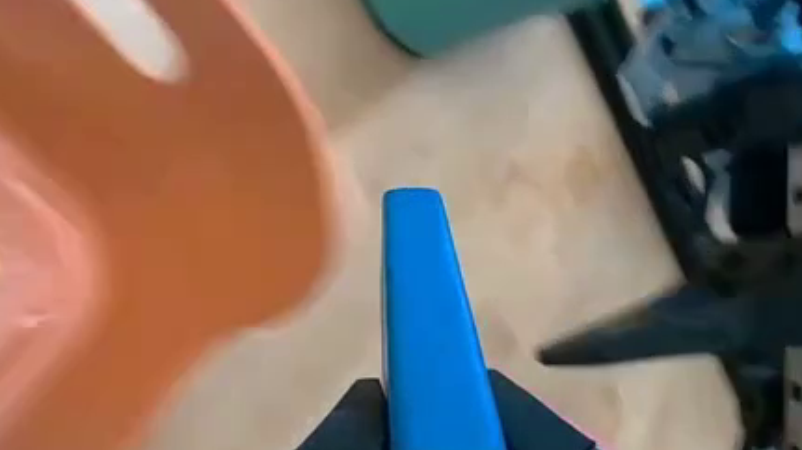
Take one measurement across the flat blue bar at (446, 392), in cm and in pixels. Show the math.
True span ≈ 1.5 cm
Opposite edges: (385, 394), (491, 392)
Apparent span = √((491 − 385)² + (394 − 392)²) = 106 px
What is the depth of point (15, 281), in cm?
21.3
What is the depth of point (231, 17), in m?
0.149
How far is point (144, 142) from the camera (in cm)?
18.8
